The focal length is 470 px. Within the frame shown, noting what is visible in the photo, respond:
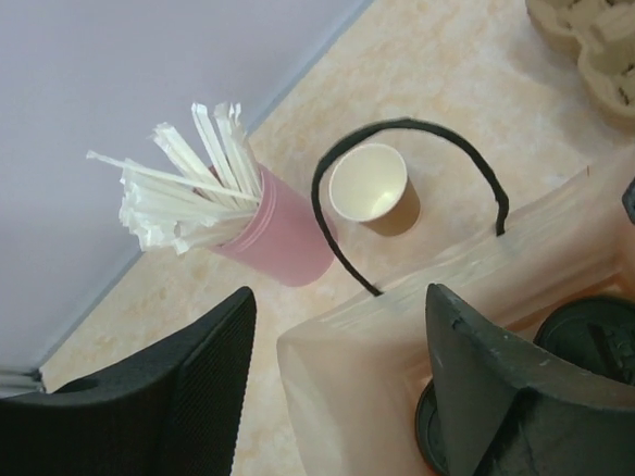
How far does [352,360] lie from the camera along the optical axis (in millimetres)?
308

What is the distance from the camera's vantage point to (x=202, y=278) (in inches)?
26.99

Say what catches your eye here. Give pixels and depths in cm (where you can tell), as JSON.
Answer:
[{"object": "black cord handle", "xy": [406, 123]}, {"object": "unlidded paper cup", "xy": [369, 183], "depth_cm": 50.5}, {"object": "tan pulp cup carrier", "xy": [621, 39], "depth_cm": 42.8}]

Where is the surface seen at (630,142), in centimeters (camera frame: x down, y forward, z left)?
(-9.7, 45.7, -31.7)

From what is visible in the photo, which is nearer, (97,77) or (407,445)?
(407,445)

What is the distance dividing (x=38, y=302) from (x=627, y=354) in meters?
0.786

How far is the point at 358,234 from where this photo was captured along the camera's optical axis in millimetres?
581

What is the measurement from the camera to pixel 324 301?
1.879ft

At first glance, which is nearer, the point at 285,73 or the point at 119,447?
the point at 119,447

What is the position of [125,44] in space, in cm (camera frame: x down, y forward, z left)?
(-24.2, 59.3, 23.9)

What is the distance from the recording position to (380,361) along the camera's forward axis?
0.341 m

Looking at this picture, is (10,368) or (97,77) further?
(10,368)

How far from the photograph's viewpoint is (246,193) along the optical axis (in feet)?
1.712

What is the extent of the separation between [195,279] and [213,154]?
249 mm

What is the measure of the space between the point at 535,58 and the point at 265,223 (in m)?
0.374

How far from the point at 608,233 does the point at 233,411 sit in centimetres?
25.3

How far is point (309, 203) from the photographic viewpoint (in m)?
0.569

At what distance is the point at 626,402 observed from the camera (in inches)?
2.31
